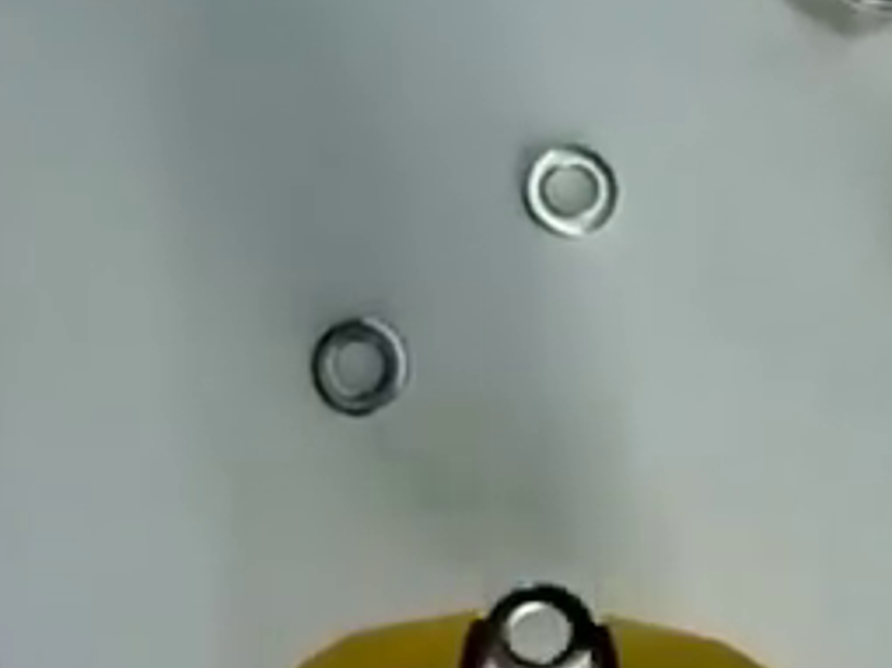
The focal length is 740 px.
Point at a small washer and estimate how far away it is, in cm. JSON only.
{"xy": [571, 183], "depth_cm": 14.6}
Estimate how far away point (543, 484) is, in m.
0.133
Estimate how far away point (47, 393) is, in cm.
14.1
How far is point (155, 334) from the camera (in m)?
0.143
